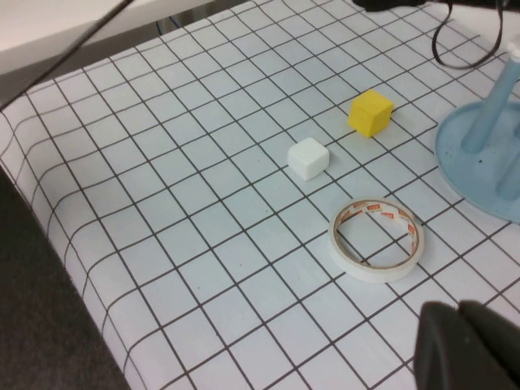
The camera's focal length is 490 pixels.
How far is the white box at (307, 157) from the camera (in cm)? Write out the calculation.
Actual size: about 4.1 cm
Opposite edges: (294, 171), (321, 144)
Apparent size = sqrt((321 - 294)^2 + (171 - 144)^2) = 38 px
Distance from the camera = focal length * actual size / apparent size = 490 * 4.1 / 38 = 52.9 cm
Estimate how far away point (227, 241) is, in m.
0.497
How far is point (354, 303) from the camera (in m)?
0.455
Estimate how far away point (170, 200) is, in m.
0.532
